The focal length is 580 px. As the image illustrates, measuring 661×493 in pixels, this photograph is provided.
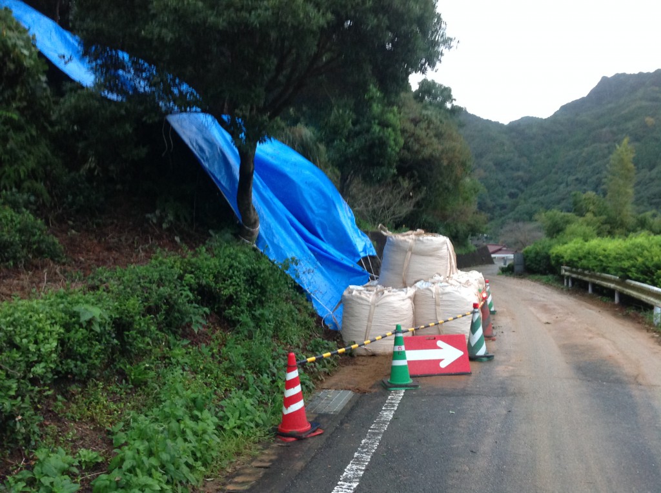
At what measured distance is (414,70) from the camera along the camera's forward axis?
30.9 feet

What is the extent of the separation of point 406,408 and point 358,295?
3281 millimetres

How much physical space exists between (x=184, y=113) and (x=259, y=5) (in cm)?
280

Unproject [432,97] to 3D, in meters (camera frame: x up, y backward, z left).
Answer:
(8.38, -32.47, -5.70)

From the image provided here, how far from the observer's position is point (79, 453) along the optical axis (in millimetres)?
4223

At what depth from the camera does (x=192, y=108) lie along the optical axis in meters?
9.09

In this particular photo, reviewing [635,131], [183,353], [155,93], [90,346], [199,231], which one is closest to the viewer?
[90,346]

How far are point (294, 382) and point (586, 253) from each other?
1668cm

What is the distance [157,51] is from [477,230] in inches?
1564

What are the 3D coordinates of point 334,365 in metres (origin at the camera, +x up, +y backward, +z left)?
(-1.70, -8.25, -0.05)

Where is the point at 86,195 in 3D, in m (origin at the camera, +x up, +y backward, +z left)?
(0.81, -9.09, 3.83)

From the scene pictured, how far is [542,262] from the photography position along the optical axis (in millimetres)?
30109

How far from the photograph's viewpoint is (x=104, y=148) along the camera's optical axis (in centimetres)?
919

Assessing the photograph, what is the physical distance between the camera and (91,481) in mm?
4078

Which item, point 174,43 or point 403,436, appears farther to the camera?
point 174,43

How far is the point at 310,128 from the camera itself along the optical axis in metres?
18.8

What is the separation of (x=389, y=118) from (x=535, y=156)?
66.1m

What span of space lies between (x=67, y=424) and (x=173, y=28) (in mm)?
4995

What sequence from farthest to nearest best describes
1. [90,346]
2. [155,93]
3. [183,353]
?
[155,93]
[183,353]
[90,346]

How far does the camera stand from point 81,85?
9.52 meters

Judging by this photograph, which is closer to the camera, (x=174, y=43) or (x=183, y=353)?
(x=183, y=353)

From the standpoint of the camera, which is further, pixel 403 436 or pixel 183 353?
pixel 183 353

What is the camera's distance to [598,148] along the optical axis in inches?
2709
